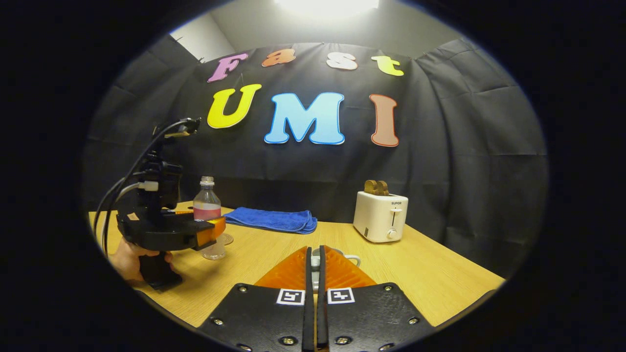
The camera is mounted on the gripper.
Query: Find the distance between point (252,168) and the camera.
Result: 0.650 metres.
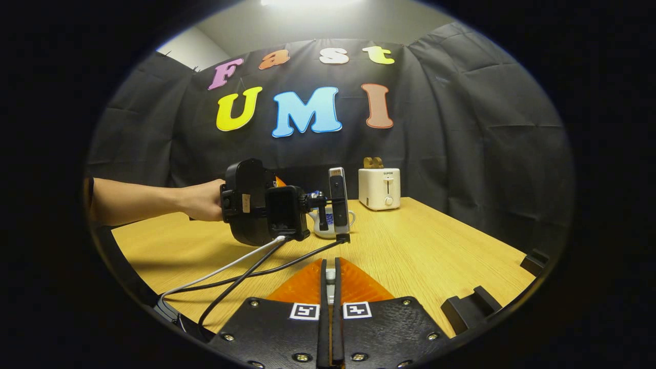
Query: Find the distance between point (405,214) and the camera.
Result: 0.480 metres.
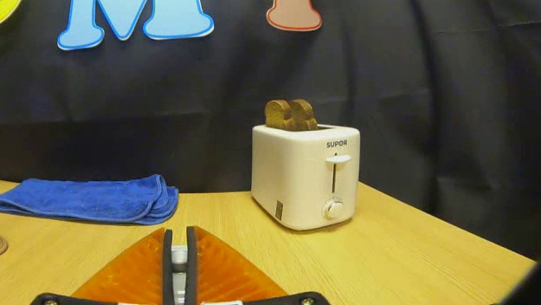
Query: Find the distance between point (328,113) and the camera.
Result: 0.625 metres.
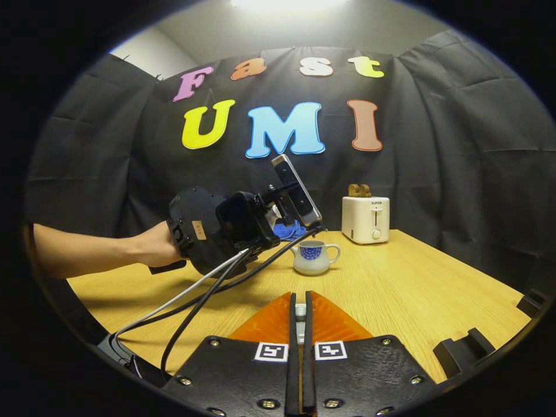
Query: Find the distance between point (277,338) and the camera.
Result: 0.075 metres.
